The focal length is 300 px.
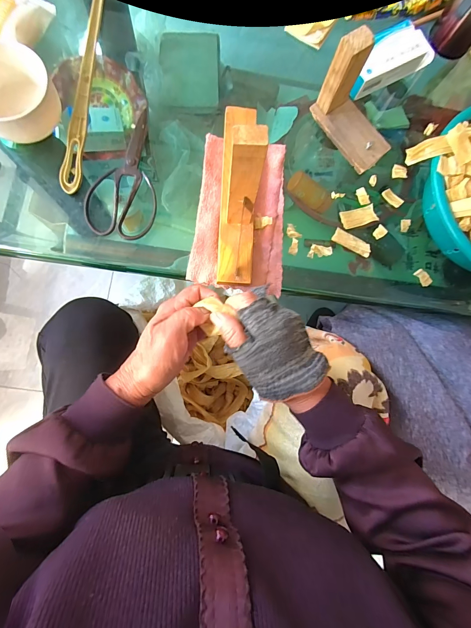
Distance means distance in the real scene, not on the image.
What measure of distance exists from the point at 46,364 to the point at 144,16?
855mm

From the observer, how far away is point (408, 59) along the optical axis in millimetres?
468

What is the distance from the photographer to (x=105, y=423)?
0.907 ft

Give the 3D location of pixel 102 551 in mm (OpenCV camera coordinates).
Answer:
(-83, 148, 184)

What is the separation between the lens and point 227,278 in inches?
15.61

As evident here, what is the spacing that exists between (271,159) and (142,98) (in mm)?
411

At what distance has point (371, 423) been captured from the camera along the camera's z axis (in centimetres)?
28.5

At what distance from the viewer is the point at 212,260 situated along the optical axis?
41.3cm

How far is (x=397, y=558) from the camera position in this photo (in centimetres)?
26.5

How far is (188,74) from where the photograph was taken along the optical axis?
726 millimetres

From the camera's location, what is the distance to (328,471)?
274mm

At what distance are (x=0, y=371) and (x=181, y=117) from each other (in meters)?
0.804

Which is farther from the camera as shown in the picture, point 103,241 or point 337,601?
point 103,241

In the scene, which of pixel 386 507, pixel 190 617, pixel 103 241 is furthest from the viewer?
pixel 103 241

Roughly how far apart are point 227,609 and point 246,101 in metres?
0.939

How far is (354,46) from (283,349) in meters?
0.392

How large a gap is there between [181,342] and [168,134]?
0.608 metres

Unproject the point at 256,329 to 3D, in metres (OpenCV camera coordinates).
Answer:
(0.019, 0.014, 0.267)

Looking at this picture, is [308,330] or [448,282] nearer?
[308,330]

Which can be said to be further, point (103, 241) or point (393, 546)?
point (103, 241)

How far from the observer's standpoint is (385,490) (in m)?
0.273

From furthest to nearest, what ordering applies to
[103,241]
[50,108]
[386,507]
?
1. [103,241]
2. [50,108]
3. [386,507]

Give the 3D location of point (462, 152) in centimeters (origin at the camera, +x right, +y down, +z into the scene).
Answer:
(29.0, -20.5, 37.7)
